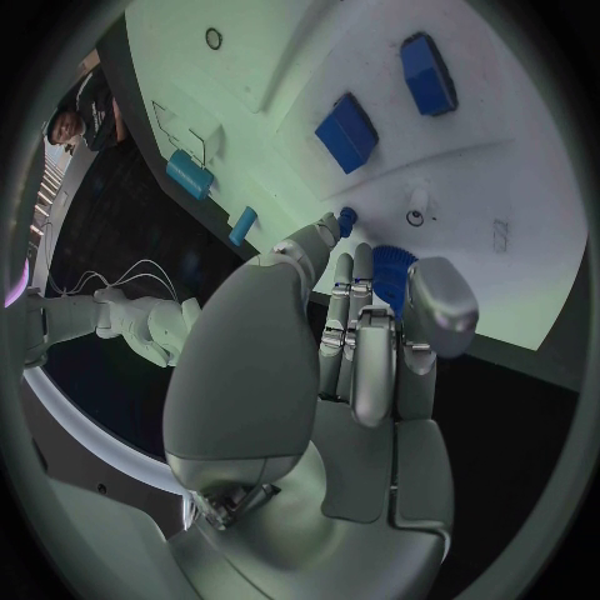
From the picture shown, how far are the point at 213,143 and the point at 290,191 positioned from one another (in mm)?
81

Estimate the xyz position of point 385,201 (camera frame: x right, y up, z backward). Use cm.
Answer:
(5.3, 5.1, -9.3)

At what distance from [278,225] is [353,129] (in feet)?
0.508

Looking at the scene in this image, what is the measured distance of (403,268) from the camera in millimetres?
117

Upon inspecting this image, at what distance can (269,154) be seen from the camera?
11.2 cm

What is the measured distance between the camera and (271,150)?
10.7cm

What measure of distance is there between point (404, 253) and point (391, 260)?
1.2 cm

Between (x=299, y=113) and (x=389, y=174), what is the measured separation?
0.056 metres

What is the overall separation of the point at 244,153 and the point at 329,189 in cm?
8.3

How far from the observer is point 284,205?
16.0 centimetres

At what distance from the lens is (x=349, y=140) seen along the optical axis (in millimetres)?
54

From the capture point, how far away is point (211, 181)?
19.2 cm

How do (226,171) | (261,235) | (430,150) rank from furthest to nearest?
(261,235)
(226,171)
(430,150)

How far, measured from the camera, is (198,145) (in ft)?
0.351

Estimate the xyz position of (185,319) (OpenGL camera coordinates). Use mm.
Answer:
(-217, -27, -272)

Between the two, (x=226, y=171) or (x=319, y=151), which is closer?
(x=319, y=151)

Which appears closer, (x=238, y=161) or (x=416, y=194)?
(x=416, y=194)

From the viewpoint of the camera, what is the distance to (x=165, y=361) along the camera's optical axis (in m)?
0.269

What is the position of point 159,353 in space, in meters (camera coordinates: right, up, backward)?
(-0.284, -0.083, -0.261)

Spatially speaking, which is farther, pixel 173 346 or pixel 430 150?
pixel 173 346

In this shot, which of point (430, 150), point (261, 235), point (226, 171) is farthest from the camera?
point (261, 235)

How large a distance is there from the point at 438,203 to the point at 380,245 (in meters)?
0.064

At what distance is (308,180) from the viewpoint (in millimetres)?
110
